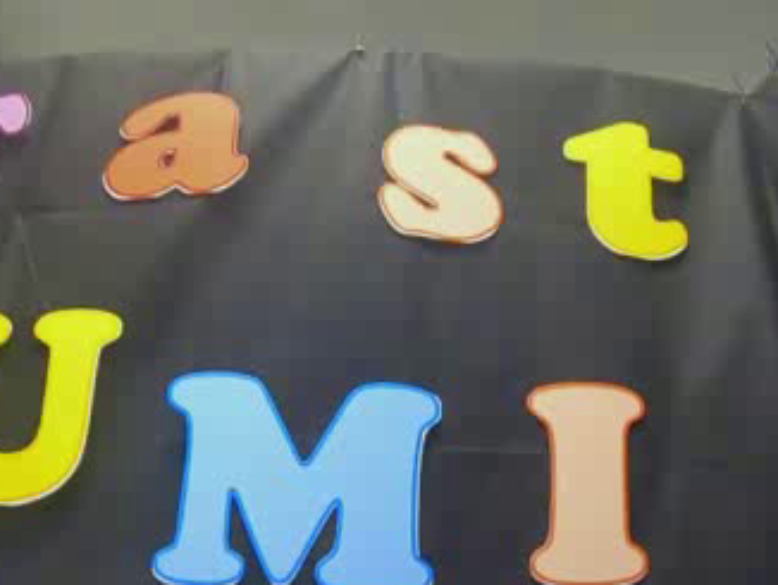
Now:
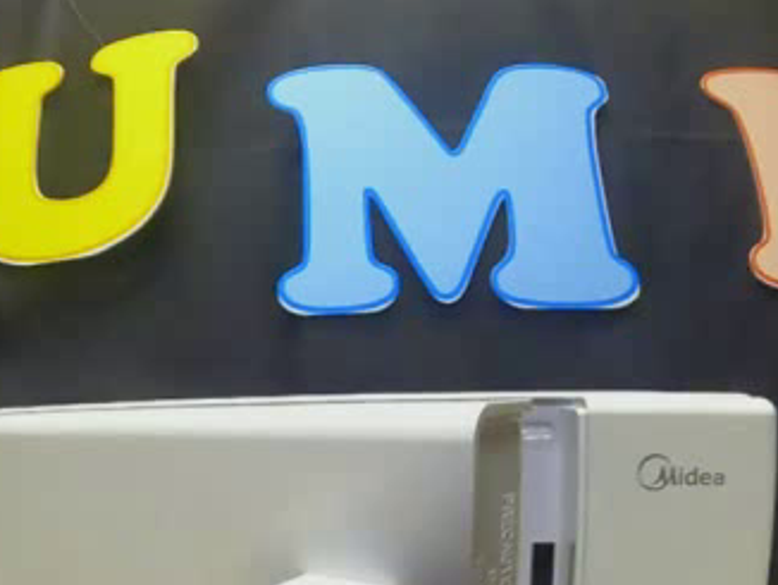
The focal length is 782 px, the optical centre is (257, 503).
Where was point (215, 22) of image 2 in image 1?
[140, 305]
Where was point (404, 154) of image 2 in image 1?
[265, 460]
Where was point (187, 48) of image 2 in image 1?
[113, 332]
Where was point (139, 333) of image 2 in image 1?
[44, 572]
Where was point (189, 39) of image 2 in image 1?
[116, 322]
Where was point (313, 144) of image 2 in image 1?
[196, 443]
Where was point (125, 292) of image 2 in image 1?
[37, 536]
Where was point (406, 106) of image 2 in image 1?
[274, 416]
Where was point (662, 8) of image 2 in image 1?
[515, 316]
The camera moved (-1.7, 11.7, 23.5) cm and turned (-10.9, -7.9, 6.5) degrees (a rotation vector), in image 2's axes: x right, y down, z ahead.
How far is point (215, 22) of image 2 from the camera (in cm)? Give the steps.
Same point in image 1: (140, 305)
Lens distortion: too large to triangulate
Depth by eye ≈ 67.1 cm
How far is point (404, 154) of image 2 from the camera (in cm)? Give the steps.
Same point in image 1: (265, 460)
Lens distortion: too large to triangulate
Depth by eye ≈ 63.3 cm
